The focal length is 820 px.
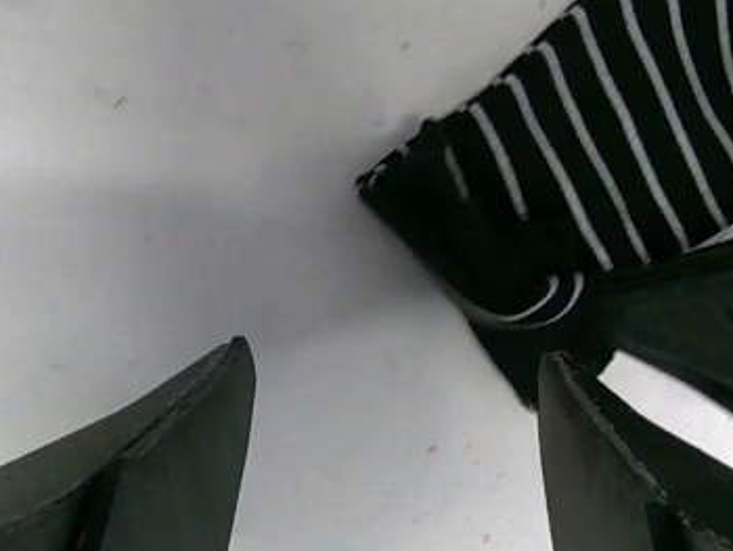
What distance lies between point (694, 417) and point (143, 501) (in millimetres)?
216

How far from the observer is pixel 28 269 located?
0.528 feet

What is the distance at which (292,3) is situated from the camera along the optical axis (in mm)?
161

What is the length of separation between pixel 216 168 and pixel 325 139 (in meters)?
0.024

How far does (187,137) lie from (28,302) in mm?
44

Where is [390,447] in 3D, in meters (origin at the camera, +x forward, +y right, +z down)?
(0.216, 0.007, 0.045)

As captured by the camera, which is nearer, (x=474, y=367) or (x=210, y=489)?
(x=210, y=489)

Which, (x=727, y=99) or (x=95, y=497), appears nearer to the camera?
(x=95, y=497)

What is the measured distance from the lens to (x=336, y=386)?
7.90 inches

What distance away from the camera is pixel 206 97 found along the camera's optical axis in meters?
0.162

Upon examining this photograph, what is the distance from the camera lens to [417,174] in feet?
0.589

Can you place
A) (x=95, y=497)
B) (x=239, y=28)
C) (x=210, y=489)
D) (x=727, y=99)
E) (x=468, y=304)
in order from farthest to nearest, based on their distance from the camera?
1. (x=727, y=99)
2. (x=468, y=304)
3. (x=239, y=28)
4. (x=210, y=489)
5. (x=95, y=497)

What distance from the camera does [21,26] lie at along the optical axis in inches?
5.70

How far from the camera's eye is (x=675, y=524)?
0.072 meters

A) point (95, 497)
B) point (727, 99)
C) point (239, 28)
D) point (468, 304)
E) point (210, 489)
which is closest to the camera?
point (95, 497)

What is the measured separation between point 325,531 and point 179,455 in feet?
0.387

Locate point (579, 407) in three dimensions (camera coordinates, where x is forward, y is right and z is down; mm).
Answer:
(112, 30, 18)

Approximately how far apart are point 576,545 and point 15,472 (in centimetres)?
7.1

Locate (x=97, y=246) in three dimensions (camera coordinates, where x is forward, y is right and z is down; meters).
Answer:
(0.165, -0.052, -0.006)

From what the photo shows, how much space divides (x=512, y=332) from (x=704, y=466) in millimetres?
116

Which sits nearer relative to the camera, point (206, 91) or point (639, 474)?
point (639, 474)

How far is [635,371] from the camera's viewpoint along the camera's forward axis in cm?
24.4

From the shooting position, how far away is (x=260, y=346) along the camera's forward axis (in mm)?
188
